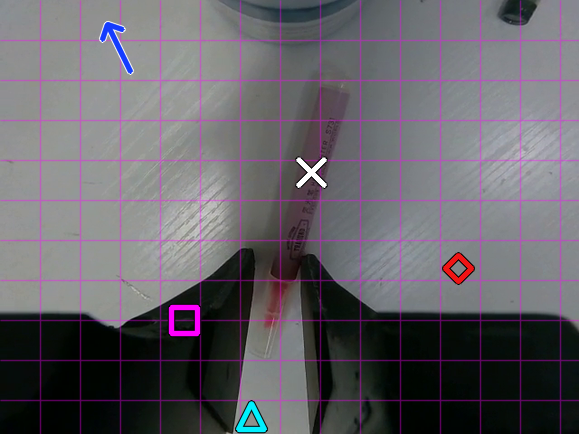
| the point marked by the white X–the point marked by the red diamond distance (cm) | 8 |
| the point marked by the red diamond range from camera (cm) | 15 |
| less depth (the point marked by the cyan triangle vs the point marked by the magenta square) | point marked by the magenta square |
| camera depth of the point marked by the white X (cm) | 14 |
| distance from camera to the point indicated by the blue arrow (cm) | 12 |
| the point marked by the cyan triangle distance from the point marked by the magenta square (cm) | 13 |
